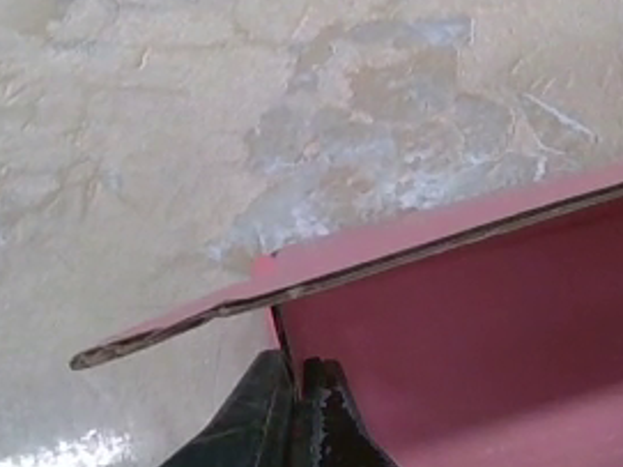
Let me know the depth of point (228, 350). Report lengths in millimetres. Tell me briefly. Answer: Seen from the camera, point (228, 350) lies at a depth of 212 mm.
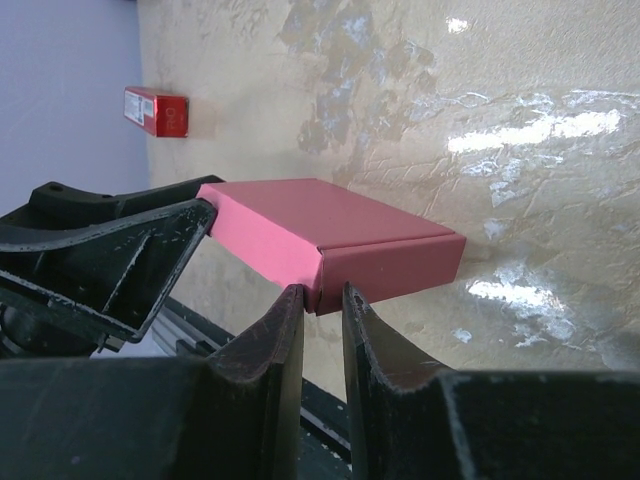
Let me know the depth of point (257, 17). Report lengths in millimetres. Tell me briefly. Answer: Seen from the camera, point (257, 17) lies at a depth of 327 mm.
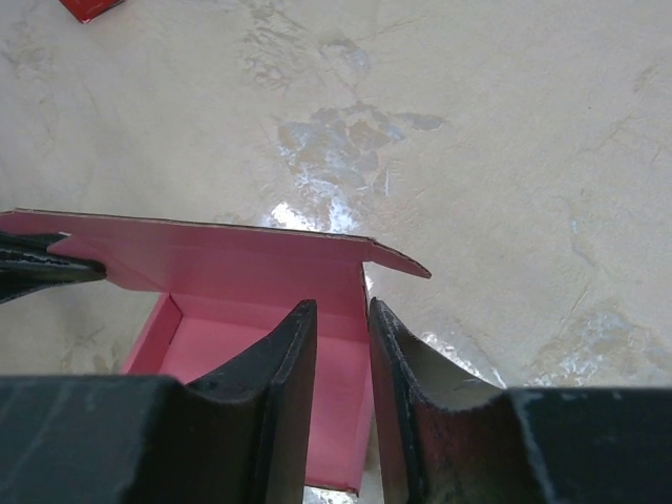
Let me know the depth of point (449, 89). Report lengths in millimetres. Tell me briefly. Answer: Seen from the camera, point (449, 89) lies at a depth of 286 mm.
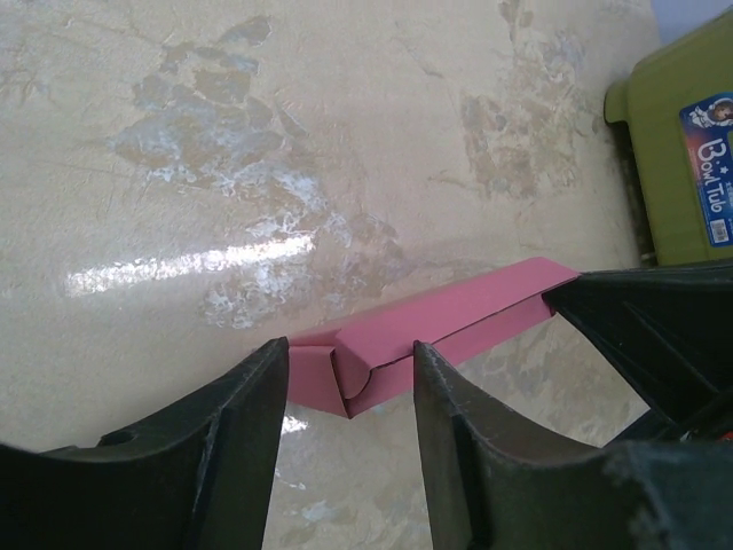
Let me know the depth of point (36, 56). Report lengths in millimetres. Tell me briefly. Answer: Seen from the camera, point (36, 56) lies at a depth of 187 mm.
